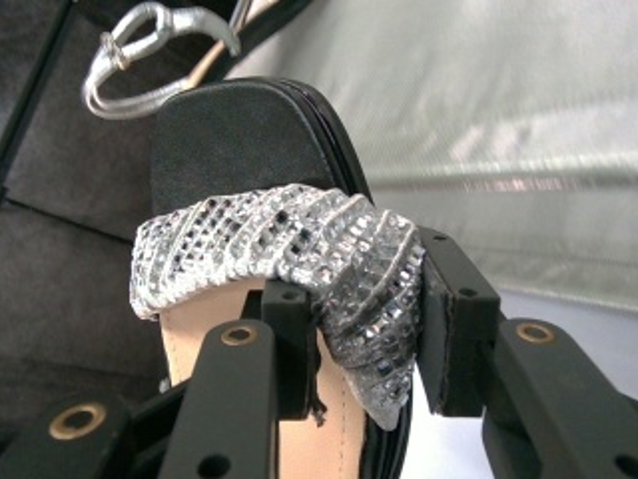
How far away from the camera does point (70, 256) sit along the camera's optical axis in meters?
1.219

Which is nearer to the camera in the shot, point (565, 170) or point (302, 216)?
point (302, 216)

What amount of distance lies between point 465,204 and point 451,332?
308mm

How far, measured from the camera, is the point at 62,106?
3.814ft

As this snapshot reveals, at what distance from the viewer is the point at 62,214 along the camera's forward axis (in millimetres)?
1205

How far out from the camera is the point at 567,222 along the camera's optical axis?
0.290 m

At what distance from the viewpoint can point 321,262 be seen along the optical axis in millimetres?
85

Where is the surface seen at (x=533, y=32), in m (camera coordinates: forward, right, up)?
(0.361, 0.180, 0.174)

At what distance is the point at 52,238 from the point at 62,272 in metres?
0.098

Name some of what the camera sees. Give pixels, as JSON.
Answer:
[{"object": "silver ankle strap", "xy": [148, 50]}]

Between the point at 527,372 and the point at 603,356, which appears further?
the point at 603,356

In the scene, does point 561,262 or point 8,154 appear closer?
point 561,262

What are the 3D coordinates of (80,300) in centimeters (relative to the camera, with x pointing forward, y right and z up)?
(124.1, -68.2, -17.4)

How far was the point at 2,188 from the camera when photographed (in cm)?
111.0

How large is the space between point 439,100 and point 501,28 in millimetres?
81

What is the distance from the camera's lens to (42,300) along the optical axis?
1188 millimetres

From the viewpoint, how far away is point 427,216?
1.288ft

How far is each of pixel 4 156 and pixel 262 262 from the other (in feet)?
4.245
